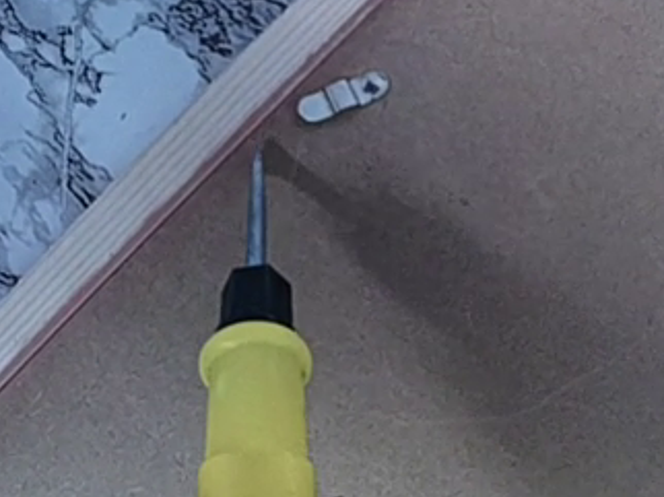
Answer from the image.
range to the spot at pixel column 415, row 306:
16.7 cm.
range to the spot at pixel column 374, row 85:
17.6 cm.
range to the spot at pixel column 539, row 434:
16.0 cm.
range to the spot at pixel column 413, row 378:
16.4 cm.
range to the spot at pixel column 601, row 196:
16.6 cm.
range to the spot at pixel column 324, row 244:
17.1 cm.
